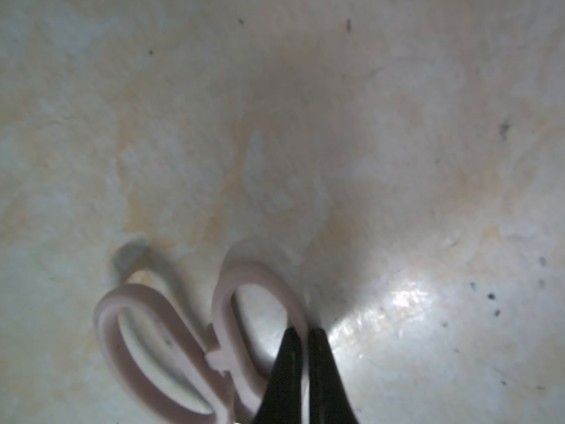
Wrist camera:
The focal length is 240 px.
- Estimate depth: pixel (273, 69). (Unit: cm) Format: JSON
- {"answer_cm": 7.4}
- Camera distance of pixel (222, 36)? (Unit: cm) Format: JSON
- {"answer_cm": 7.3}
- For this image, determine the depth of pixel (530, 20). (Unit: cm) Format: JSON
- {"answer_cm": 6.3}
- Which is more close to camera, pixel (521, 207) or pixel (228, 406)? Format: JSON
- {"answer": "pixel (521, 207)"}
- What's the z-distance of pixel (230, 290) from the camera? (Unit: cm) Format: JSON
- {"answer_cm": 9.0}
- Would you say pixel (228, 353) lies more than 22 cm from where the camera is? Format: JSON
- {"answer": false}
